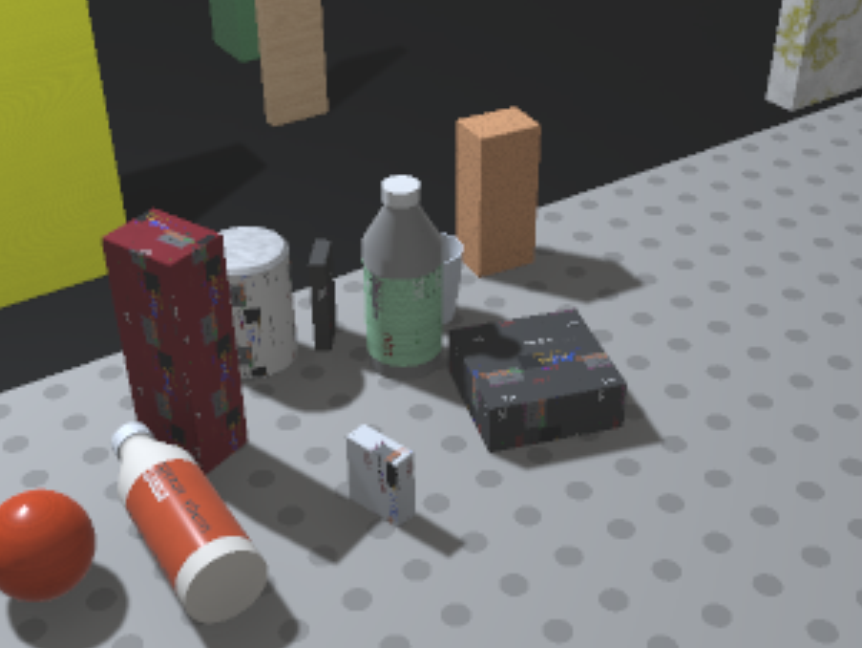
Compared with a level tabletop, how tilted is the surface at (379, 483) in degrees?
90
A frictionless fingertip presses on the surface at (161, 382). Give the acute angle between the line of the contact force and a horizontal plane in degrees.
0
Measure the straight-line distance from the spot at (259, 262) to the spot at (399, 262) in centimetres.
11.3
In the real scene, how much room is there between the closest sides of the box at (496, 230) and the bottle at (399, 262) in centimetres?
11.1
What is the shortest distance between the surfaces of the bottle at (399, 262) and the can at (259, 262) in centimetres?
6.1
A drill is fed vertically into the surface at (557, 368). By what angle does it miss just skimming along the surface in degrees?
90
